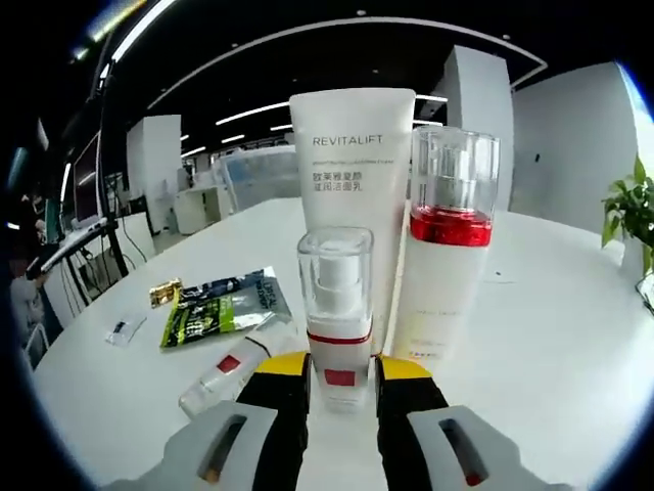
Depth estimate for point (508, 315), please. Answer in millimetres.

~189 mm

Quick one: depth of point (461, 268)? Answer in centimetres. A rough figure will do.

~8 cm

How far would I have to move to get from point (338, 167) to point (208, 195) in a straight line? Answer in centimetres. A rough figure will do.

~379 cm

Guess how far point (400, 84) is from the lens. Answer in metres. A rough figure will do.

~3.16 m

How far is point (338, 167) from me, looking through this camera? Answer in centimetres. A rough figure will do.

~9 cm

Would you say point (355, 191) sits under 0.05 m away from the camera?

No

